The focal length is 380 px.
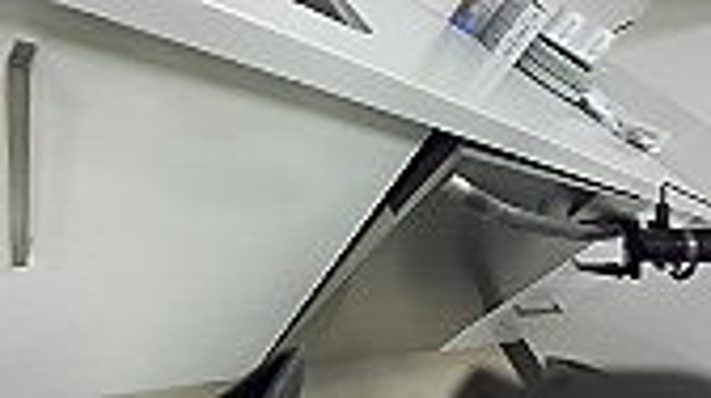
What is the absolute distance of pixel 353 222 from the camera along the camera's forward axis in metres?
0.584

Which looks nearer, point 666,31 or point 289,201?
point 289,201

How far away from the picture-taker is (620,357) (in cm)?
121.6

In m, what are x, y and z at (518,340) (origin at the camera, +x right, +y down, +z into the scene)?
(0.623, 0.542, 1.469)

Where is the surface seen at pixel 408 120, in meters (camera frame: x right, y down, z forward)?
(0.065, -0.095, 0.468)

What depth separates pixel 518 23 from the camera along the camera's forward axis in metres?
0.978

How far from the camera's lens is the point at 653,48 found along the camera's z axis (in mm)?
1235

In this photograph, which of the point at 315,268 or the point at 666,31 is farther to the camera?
the point at 666,31

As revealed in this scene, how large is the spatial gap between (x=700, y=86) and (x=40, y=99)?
154.1 centimetres

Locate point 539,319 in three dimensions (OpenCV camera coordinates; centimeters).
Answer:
(67.6, 44.3, 141.0)

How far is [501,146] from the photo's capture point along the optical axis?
511mm

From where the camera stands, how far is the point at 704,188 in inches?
43.19

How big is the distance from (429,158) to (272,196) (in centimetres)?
21.4

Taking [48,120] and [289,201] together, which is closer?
[48,120]

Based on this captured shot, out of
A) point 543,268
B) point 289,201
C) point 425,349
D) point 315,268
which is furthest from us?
point 425,349

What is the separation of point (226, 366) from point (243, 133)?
0.621 meters

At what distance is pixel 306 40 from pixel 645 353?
138.7 centimetres

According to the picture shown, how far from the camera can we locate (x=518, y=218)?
57.1cm

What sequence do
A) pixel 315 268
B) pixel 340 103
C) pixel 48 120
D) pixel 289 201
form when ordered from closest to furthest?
pixel 48 120 → pixel 340 103 → pixel 289 201 → pixel 315 268

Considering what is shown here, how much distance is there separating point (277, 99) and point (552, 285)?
1.043 metres

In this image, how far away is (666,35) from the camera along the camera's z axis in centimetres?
121.1

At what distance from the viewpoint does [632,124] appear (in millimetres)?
1095

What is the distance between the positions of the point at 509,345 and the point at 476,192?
3.832ft
